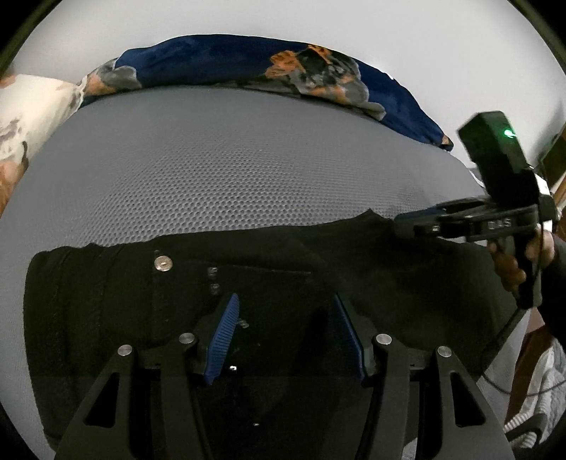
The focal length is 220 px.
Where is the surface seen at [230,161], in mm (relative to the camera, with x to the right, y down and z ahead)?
(-60, -87, 231)

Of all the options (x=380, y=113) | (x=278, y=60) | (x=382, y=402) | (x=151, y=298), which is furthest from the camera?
(x=380, y=113)

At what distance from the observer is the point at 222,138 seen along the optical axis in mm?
250

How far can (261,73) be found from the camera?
1.051 feet

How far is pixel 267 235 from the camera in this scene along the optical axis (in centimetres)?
16.4

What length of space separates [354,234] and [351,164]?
0.146m

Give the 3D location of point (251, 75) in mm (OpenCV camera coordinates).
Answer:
(-60, -307, 322)

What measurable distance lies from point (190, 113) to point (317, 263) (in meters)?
0.288

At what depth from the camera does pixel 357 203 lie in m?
0.248

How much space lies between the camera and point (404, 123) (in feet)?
1.400

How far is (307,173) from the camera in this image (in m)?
0.253

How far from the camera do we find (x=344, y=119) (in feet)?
1.258

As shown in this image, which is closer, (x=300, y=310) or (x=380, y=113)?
(x=300, y=310)

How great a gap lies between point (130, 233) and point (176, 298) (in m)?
0.091

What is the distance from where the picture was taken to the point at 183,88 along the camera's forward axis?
1.018 ft

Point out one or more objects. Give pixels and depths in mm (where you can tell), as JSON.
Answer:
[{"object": "grey mesh mattress", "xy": [226, 170]}, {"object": "black pants", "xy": [407, 276], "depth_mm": 186}]

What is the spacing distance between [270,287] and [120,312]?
9.9 centimetres
